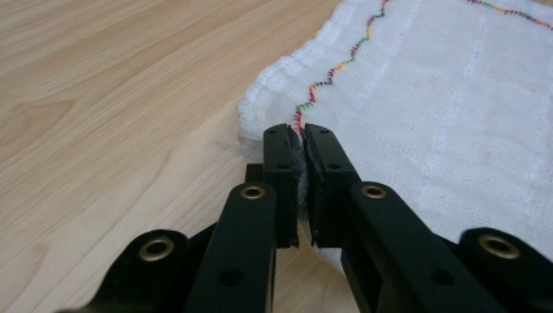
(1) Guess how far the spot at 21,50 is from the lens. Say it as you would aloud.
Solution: Seven inches
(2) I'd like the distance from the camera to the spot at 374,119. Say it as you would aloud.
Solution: Six inches
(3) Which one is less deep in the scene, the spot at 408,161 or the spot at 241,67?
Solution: The spot at 408,161
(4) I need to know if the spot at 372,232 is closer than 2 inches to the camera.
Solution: No
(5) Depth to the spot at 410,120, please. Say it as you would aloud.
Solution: Six inches
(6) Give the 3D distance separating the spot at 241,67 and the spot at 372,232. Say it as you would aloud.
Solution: Five inches
